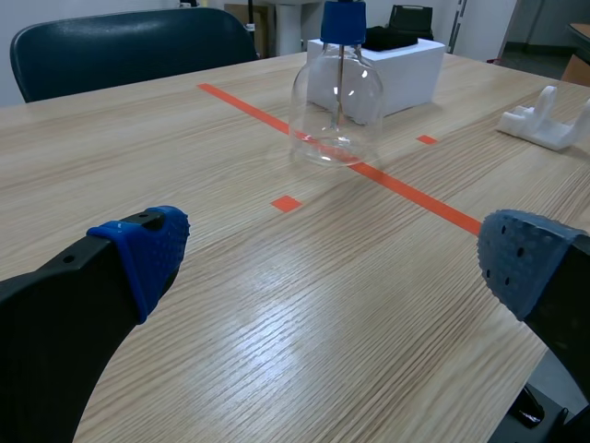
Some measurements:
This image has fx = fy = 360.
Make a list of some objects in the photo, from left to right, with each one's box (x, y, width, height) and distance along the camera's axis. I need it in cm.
1. dark blue chair: [10, 7, 247, 95], 56.7 cm
2. clear glass bottle: [289, 2, 95, 163], 33.2 cm
3. white box: [307, 39, 139, 84], 46.8 cm
4. white plastic holder: [497, 86, 93, 65], 42.7 cm

